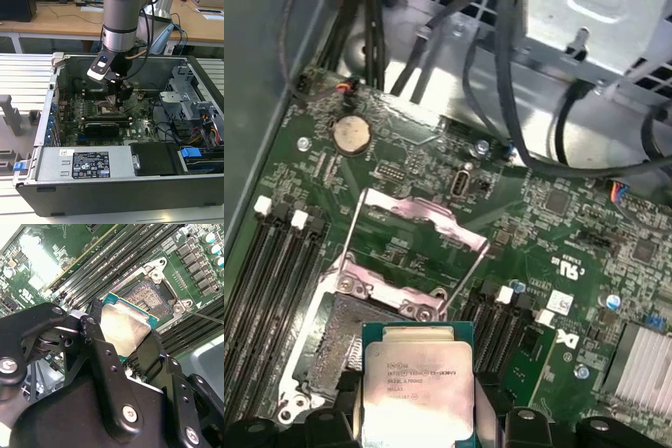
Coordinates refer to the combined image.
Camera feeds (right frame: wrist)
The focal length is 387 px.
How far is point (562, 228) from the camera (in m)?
0.220
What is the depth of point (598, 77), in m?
0.146
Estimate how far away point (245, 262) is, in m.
0.212
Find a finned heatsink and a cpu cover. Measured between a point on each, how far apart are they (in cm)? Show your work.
Finned heatsink: at (661, 364), depth: about 21.1 cm
Cpu cover: at (426, 210), depth: about 21.5 cm
Offset across the image: about 15.6 cm
Depth offset = 21.5 - 21.1 = 0.4 cm
Straight-line distance = sqrt(offset across the image^2 + depth offset^2) = sqrt(15.6^2 + 0.4^2) = 15.6 cm
